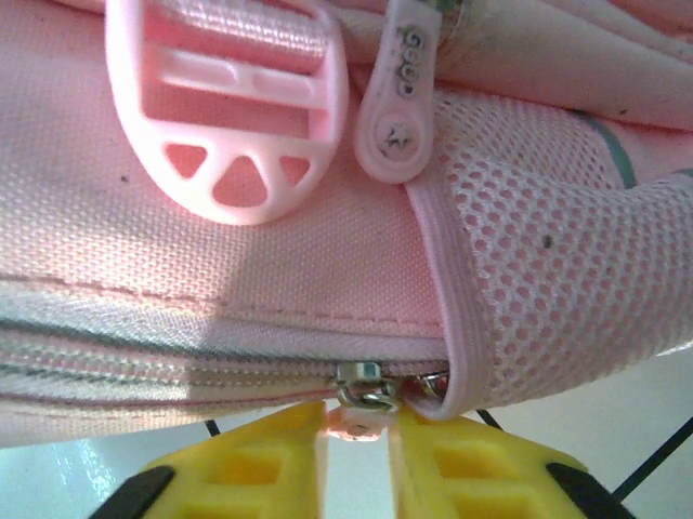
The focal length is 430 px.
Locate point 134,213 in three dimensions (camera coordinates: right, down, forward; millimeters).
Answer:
(-30, -7, 61)

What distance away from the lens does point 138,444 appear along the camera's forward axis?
187 mm

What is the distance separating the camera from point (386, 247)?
74mm

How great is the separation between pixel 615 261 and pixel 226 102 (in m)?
0.084

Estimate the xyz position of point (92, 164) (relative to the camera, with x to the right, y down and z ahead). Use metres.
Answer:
(-0.036, -0.014, 0.060)

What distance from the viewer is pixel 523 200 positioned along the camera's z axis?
0.089 metres

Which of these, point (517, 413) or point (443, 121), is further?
point (517, 413)

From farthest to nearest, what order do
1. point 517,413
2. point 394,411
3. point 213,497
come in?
point 517,413, point 394,411, point 213,497

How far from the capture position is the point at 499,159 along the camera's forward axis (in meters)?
0.095

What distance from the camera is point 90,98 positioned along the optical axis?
62 mm

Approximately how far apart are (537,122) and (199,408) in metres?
0.099

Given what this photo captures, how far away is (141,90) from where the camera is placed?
58mm

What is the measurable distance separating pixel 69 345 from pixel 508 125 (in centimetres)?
9.9

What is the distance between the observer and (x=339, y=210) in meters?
0.071

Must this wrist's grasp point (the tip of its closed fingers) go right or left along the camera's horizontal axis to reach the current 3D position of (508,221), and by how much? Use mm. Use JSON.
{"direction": "right", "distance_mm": 31}

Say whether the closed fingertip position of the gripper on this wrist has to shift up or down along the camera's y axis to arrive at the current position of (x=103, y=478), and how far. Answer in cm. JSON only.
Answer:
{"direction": "down", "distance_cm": 5.8}

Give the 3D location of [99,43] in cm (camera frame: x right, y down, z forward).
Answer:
(-3.8, -3.4, 6.5)

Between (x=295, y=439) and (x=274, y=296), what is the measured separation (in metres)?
0.025

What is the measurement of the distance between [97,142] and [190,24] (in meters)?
0.021

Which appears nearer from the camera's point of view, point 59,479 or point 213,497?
point 213,497

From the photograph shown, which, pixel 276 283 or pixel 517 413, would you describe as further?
pixel 517 413

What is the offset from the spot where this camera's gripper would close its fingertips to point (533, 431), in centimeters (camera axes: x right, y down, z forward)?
(7.6, 3.6, 8.5)

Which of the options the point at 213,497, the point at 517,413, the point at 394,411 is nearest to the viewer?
the point at 213,497

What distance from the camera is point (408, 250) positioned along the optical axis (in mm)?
75

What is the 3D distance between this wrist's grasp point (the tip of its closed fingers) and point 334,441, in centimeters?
9.8

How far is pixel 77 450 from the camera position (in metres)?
0.188
